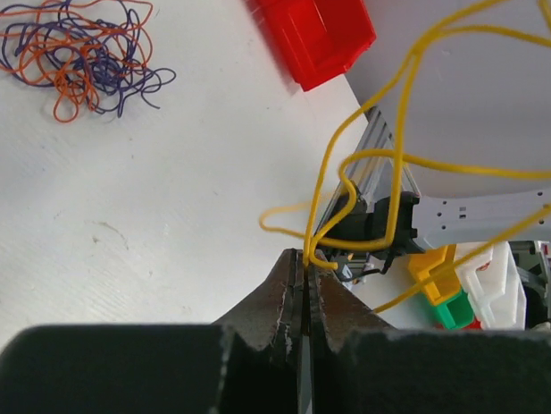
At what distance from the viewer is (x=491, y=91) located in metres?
0.656

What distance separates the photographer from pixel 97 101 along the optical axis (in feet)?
1.159

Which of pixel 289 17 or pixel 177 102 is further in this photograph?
pixel 289 17

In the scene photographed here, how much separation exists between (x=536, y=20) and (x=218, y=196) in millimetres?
540

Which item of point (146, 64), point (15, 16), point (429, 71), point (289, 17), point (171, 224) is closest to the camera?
point (15, 16)

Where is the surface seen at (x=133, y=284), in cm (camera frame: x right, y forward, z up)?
(-12.9, 36.7, -7.1)

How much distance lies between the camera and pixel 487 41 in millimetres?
601

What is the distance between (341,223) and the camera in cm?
59.8

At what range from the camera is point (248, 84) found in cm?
50.5

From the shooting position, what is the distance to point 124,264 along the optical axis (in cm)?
36.3

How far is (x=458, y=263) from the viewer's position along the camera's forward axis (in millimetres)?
751

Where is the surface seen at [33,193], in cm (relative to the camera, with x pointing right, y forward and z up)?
(-18.6, 31.5, 1.0)

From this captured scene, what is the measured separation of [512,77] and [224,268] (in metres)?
0.572

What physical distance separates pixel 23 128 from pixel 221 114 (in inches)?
8.06

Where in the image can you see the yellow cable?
(400, 126)

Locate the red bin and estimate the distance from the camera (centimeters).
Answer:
(314,32), 62.3 centimeters

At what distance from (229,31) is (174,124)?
0.515ft

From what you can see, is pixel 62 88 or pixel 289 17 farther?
pixel 289 17

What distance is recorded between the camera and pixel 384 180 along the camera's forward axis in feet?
2.512
